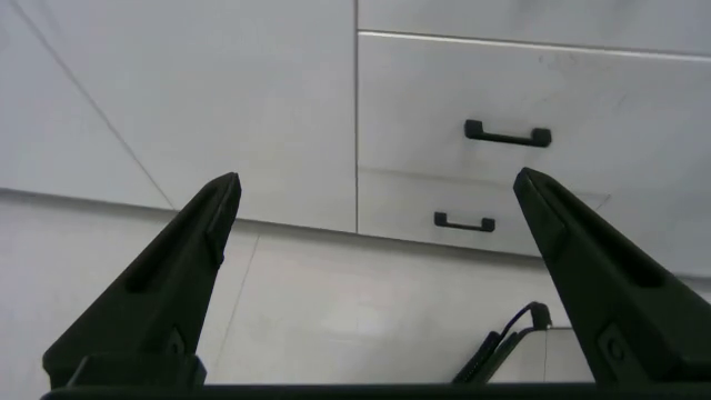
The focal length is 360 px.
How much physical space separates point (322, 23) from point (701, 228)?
0.66 metres

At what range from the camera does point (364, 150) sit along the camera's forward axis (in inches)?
21.30

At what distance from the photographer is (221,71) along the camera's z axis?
44.7 cm

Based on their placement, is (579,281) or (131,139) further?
(131,139)

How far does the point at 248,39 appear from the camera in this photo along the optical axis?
0.41 m

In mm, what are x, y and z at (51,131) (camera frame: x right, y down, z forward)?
(-453, -109, 537)

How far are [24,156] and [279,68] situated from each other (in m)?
0.47

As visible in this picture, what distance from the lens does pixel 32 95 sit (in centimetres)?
48.7

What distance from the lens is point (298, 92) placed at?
468 mm

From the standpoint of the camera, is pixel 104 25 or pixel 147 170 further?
pixel 147 170

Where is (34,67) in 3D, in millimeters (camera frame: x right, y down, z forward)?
(-402, -173, 453)

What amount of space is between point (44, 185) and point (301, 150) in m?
0.48

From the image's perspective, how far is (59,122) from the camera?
52.3cm

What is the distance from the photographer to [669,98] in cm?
39.9

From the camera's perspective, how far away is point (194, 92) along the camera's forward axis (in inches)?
18.66

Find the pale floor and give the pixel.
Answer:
(332, 322)

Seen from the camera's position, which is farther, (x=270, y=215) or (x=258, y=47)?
(x=270, y=215)

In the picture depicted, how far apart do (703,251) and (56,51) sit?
1.02m
